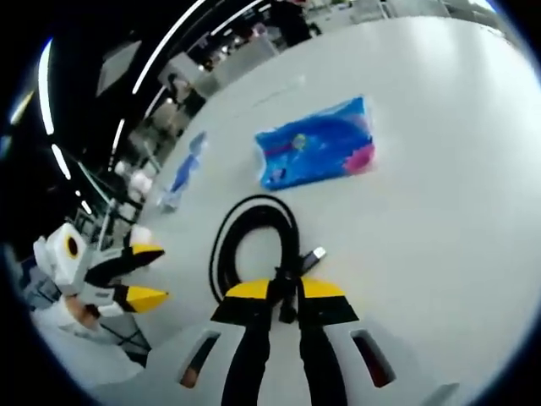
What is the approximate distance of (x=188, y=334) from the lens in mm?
43

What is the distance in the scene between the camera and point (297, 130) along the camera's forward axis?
0.621 feet

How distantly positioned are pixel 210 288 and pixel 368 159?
0.654 feet

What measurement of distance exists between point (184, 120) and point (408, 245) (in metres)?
4.745

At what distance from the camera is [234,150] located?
1.020 feet

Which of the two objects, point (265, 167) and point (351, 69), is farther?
point (351, 69)

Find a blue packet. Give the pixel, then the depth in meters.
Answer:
(317, 152), 0.179 meters

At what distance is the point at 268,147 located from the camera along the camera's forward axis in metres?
0.202

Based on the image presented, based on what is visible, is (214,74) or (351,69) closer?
(351,69)

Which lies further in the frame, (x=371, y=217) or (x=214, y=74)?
(x=214, y=74)

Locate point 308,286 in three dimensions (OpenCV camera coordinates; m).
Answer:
(0.016, 0.051, 0.094)

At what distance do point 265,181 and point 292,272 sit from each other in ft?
0.365

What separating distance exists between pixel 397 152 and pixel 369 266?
0.342ft

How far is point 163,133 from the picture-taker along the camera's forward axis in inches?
143.97

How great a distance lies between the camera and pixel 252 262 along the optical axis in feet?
0.535

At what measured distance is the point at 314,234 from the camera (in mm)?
145

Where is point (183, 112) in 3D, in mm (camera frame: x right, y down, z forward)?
(-2286, -2023, 3437)

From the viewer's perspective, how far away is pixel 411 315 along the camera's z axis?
0.071 m
